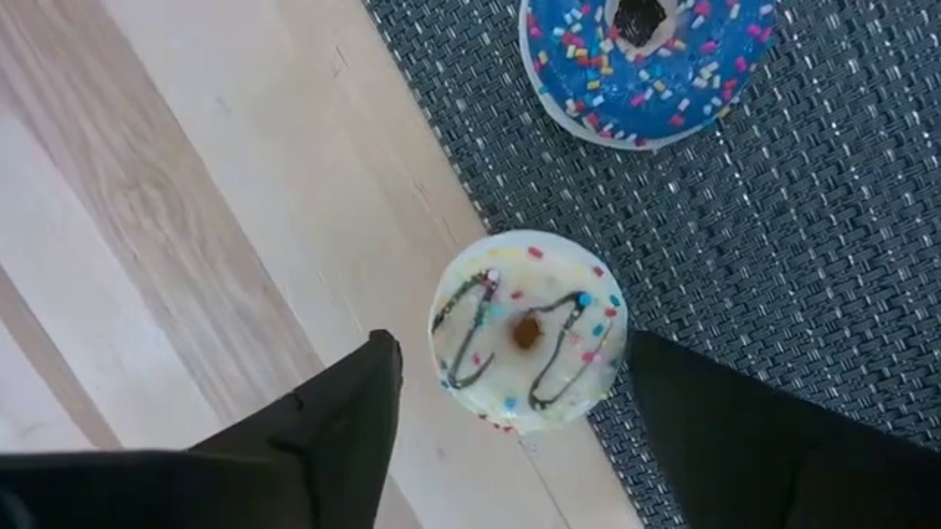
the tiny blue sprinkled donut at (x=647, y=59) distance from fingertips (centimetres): 6.6
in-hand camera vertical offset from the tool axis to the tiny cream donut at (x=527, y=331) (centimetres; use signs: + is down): -0.3
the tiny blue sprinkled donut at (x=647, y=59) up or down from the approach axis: up
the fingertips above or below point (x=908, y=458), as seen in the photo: above
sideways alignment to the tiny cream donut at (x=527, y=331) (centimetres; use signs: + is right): 0.2
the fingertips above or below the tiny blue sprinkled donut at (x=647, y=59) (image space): below
